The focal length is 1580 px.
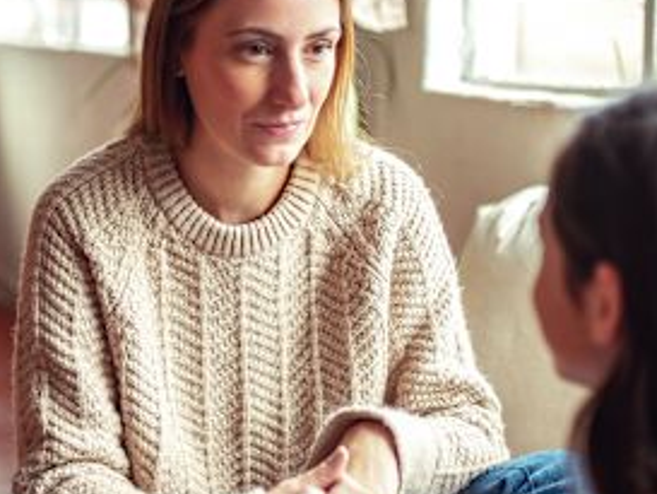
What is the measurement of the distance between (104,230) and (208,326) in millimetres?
162

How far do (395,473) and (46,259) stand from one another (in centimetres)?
46

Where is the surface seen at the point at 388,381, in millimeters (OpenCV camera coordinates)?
(71, 159, 1867)

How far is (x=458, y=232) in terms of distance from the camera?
285 centimetres

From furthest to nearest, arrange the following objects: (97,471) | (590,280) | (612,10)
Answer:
(612,10) > (97,471) > (590,280)

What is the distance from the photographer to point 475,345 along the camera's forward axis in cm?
222

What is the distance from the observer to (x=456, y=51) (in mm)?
2892

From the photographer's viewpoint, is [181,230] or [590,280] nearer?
[590,280]

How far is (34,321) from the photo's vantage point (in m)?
1.74

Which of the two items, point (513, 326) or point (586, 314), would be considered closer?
point (586, 314)

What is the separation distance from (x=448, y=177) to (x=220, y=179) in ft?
3.42

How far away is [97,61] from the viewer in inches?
186

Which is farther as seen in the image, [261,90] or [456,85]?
[456,85]

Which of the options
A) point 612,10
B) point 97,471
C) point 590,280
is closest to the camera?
point 590,280

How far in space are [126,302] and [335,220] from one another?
276 mm

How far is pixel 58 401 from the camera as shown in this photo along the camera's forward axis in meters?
1.71

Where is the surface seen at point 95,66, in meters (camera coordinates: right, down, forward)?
(-0.70, -0.54, 4.74)

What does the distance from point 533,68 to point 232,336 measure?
1188mm

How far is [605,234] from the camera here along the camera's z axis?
0.98 m

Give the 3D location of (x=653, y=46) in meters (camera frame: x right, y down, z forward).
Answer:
(0.51, -0.32, 2.54)

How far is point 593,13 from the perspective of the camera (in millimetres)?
2682

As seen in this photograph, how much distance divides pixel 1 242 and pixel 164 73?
13.4 feet

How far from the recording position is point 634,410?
3.22ft
